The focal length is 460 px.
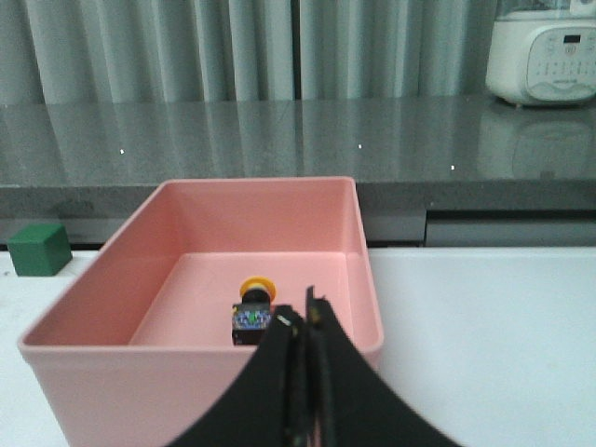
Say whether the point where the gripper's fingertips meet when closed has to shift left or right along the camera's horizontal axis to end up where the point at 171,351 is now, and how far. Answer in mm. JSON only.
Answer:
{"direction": "left", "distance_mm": 81}

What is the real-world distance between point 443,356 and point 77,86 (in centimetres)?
114.9

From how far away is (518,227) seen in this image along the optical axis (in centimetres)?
60.5

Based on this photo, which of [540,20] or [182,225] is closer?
[182,225]

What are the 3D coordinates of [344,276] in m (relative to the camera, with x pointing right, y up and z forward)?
(0.059, -0.077, 0.554)

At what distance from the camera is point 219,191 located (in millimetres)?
577

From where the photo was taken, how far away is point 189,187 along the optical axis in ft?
1.891

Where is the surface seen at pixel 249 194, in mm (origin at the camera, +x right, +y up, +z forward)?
(-58, 23, 576)

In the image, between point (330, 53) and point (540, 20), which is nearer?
point (540, 20)

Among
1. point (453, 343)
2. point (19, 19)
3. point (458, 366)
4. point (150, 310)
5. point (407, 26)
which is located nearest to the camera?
point (458, 366)

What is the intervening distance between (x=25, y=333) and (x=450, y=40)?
1.098 m

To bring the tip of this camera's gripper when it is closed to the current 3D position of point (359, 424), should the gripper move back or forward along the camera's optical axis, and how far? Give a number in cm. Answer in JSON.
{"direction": "back", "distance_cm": 5.2}

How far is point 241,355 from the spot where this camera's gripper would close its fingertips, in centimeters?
18.9

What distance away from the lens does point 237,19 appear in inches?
43.49

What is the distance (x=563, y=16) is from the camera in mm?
891

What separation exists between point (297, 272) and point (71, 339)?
27.1 cm

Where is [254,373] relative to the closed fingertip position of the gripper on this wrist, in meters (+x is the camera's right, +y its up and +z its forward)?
(-0.010, 0.004, -0.036)

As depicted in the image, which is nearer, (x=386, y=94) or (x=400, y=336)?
(x=400, y=336)

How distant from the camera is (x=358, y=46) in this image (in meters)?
1.108

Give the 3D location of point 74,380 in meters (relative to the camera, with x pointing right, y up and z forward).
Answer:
(-0.147, -0.112, 0.309)

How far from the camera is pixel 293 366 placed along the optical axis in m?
0.085

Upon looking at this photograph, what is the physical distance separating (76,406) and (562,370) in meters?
0.395

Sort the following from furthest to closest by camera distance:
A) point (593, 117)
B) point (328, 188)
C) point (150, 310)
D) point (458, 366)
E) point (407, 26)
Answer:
point (407, 26)
point (593, 117)
point (328, 188)
point (150, 310)
point (458, 366)

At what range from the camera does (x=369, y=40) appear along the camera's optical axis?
1121mm

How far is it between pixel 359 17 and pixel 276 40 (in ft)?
0.674

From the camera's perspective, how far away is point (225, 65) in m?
1.183

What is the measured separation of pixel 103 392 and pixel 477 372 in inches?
11.98
